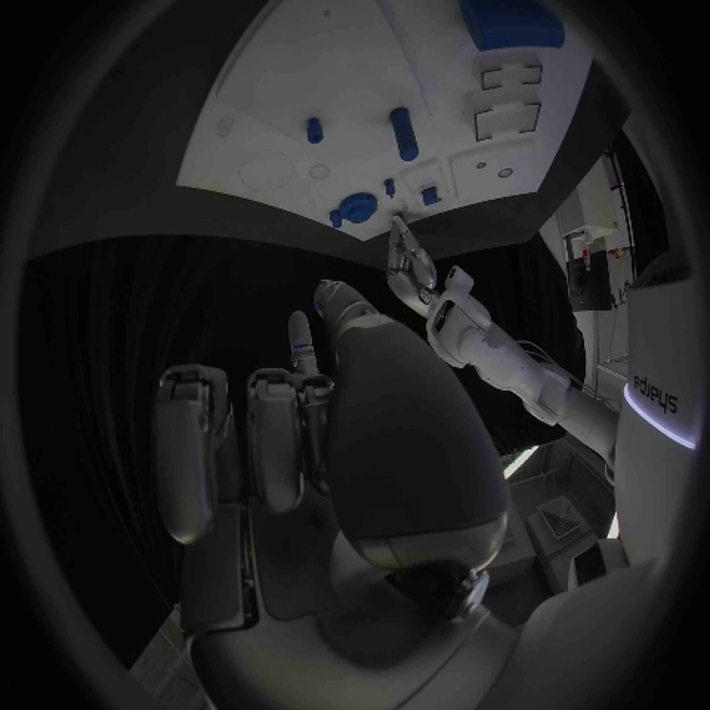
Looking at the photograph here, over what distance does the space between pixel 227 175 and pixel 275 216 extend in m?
0.123

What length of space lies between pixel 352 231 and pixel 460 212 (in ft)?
0.773

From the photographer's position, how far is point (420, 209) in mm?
327

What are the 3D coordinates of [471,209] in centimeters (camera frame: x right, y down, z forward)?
(24.8, -23.9, 32.2)

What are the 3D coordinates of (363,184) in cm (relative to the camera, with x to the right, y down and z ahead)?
(1.7, -19.1, 23.9)

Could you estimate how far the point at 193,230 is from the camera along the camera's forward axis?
0.225 metres

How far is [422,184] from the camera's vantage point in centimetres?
23.5

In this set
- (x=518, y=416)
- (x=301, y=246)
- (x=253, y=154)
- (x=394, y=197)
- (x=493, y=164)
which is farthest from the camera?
(x=518, y=416)

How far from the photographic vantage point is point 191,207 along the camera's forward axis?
180 millimetres

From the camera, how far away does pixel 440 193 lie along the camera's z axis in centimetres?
25.9

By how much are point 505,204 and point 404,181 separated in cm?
25.1

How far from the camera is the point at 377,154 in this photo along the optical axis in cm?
17.8

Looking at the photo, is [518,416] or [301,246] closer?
[301,246]

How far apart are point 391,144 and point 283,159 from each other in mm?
113

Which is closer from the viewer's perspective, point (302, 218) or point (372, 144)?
point (372, 144)

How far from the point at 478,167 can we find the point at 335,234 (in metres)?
0.297

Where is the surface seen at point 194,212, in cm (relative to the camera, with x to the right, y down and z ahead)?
(-21.1, -15.3, 19.0)

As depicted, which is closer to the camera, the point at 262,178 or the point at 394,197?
the point at 262,178

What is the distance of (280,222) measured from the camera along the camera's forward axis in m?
0.297

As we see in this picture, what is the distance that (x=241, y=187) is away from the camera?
0.602ft

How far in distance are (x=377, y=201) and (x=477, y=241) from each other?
1.467 ft

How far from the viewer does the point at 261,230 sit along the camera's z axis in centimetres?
30.2

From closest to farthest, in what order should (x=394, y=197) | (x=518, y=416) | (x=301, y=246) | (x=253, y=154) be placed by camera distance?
(x=253, y=154), (x=394, y=197), (x=301, y=246), (x=518, y=416)
